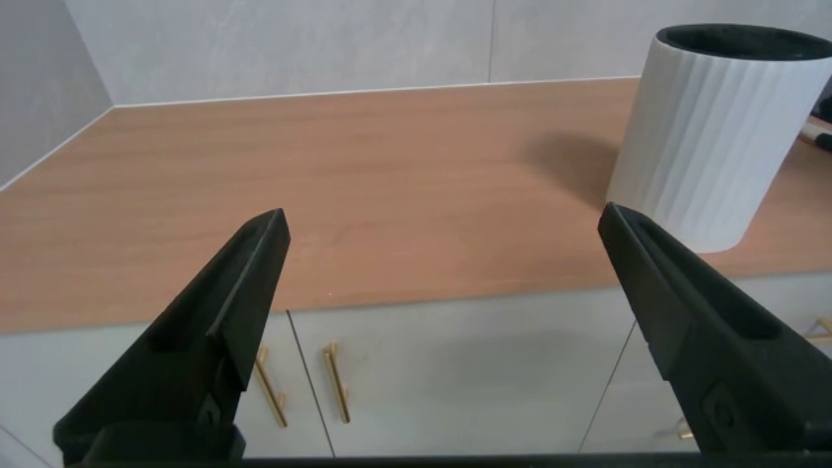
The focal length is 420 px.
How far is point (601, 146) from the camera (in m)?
0.66
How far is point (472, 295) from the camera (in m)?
0.43
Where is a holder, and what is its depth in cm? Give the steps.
Location: (715, 130)
Edge pixels: (641, 80), (784, 158)
Apparent span = √((784 - 641)² + (158 - 80)²) = 163 px
Actual span ≈ 15.1 cm
Distance from the camera = focal length · actual span / apparent span = 420 · 15.1 / 163 = 38.9 cm
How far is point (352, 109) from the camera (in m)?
0.82
